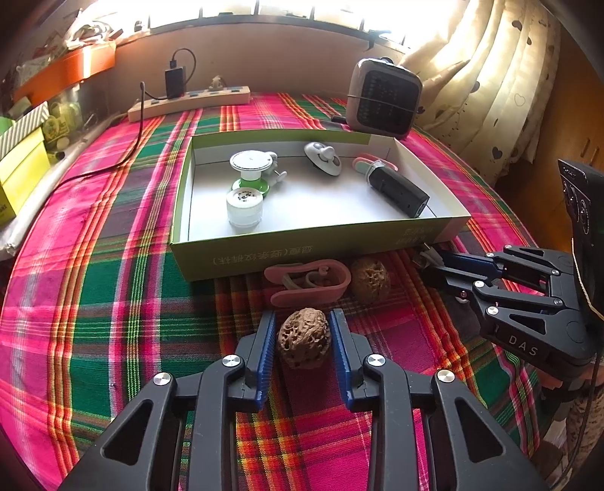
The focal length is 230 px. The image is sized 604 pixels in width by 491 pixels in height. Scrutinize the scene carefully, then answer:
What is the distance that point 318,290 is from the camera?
12.7 centimetres

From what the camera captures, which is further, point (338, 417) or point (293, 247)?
point (293, 247)

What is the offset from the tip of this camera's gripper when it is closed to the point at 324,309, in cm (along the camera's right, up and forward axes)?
(1.4, 0.3, 0.8)

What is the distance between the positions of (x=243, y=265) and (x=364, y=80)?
32.4 cm

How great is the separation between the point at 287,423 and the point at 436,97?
809mm

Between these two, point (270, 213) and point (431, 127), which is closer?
point (270, 213)

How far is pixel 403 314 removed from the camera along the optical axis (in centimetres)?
14.4

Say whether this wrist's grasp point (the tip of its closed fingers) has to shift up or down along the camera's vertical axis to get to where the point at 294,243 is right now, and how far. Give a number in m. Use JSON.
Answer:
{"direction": "up", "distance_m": 0.043}

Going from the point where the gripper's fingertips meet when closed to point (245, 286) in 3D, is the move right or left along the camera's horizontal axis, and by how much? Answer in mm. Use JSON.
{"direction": "left", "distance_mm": 35}

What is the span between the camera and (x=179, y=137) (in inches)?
10.17

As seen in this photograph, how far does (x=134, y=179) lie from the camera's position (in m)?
0.19

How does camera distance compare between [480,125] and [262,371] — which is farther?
[480,125]

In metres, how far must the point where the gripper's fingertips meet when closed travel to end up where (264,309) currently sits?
0.02

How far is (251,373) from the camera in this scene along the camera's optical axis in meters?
0.07

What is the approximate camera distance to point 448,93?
1.532 feet

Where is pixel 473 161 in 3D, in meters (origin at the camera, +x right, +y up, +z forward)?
(0.672, 0.373, 0.671)

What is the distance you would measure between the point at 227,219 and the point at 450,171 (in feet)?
1.20

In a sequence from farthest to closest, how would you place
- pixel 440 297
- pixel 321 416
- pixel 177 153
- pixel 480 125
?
pixel 480 125, pixel 177 153, pixel 440 297, pixel 321 416

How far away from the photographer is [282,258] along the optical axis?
0.457ft

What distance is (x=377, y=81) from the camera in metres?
0.26

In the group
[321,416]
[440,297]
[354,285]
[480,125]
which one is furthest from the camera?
[480,125]

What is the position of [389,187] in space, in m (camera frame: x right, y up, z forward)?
(0.084, 0.067, 0.205)

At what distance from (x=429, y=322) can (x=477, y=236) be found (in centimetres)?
15.7

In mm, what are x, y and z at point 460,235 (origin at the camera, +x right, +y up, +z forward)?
(172, 23, 210)

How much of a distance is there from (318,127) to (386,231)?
0.844ft

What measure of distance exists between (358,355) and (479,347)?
130mm

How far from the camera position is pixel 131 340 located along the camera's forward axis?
0.345 ft
